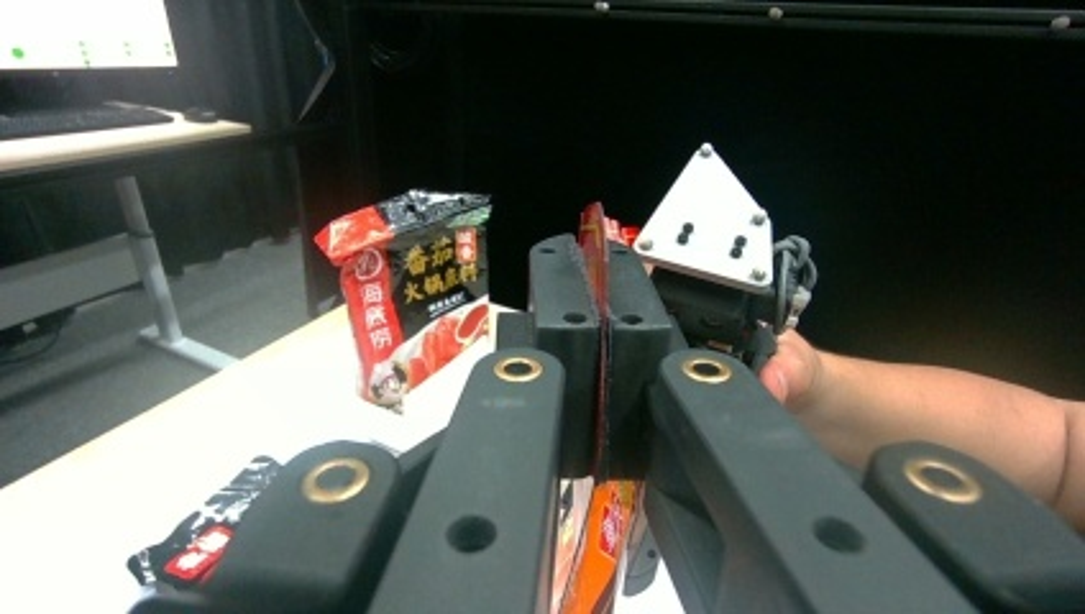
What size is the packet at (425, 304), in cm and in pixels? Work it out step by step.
Real size: about 15.3 cm
Endpoints: (395, 197), (443, 364)
Size in pixels = sqrt((443 - 395)^2 + (364 - 197)^2) = 174 px
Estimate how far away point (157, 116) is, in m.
1.360
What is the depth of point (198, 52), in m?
1.691
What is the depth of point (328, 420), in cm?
52.0
